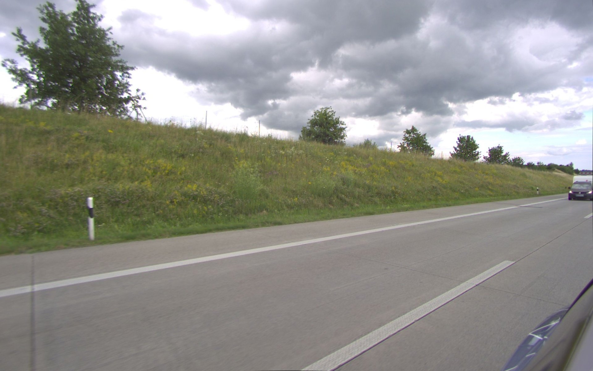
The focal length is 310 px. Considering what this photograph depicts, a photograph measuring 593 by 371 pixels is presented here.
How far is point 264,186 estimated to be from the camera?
54.3ft

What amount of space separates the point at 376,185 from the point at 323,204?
20.1ft

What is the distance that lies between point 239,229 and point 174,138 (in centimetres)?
1175

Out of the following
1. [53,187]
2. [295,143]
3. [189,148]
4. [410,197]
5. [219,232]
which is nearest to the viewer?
[219,232]

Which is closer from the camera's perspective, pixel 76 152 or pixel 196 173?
pixel 76 152

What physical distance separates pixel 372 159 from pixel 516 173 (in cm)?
4830

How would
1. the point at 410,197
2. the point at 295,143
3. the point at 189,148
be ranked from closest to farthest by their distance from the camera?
the point at 189,148
the point at 410,197
the point at 295,143

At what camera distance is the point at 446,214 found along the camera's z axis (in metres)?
14.2

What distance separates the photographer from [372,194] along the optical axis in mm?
21328

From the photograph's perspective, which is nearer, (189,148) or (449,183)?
(189,148)

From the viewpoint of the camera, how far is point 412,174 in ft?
103

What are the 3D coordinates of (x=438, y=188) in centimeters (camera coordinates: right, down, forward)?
(1377, 56, 2889)

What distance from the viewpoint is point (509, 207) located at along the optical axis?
59.7 ft

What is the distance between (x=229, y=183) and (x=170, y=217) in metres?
4.69

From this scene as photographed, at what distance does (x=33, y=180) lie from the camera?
10795 millimetres

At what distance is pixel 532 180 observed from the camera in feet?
204

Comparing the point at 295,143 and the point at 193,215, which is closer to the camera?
the point at 193,215

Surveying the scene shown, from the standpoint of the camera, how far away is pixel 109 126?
56.5ft

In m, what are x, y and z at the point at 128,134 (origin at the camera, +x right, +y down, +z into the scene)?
(-9.07, -2.51, 16.90)

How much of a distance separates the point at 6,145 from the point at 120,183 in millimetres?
4622

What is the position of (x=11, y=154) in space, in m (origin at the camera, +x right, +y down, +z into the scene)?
(-11.04, -1.05, 12.04)

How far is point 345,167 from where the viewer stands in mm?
24713

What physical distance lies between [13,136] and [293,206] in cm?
1264
